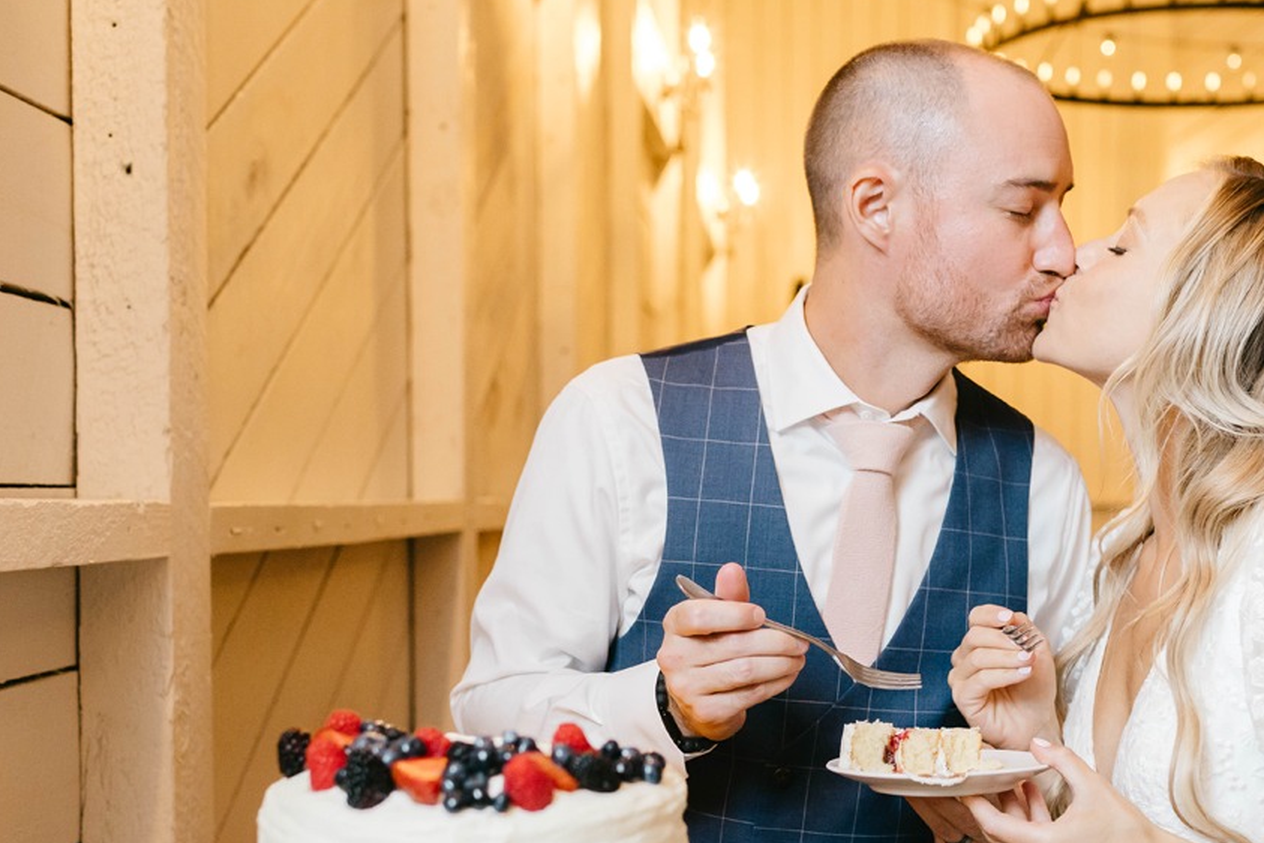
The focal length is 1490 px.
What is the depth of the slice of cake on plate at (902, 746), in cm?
156.2
